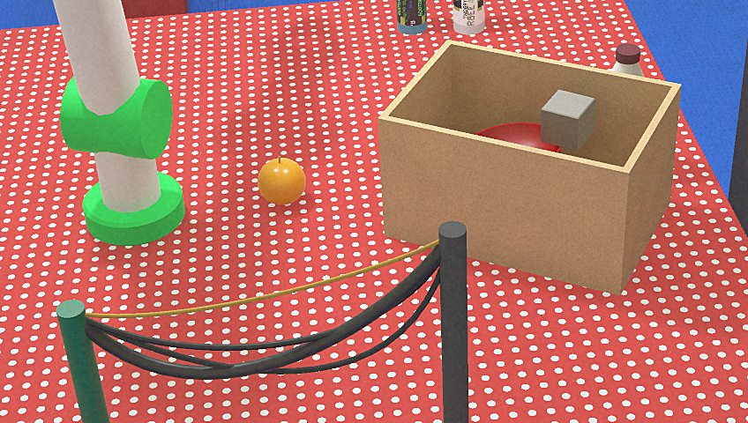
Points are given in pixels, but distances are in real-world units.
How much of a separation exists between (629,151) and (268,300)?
0.480 m

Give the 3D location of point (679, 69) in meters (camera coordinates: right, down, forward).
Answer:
(0.761, -0.355, 3.465)

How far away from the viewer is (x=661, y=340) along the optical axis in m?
1.527

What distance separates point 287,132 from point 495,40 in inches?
14.95

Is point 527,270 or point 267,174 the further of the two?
point 267,174

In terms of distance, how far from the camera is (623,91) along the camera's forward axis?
5.466 ft

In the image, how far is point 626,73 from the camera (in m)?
1.718

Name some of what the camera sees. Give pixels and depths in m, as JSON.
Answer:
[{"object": "block", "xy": [567, 120], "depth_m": 1.628}]

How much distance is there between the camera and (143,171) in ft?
5.542

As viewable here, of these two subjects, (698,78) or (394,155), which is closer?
(394,155)

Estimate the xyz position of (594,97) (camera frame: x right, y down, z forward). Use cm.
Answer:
(26.8, -13.9, 168.9)

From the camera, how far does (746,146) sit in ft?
7.881

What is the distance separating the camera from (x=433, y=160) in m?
1.605

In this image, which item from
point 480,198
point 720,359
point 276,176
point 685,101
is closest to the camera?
point 720,359

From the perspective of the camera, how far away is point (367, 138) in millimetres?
1886

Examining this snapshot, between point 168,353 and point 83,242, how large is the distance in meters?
0.486

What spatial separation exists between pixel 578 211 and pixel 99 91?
564 millimetres

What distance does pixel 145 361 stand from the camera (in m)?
1.282
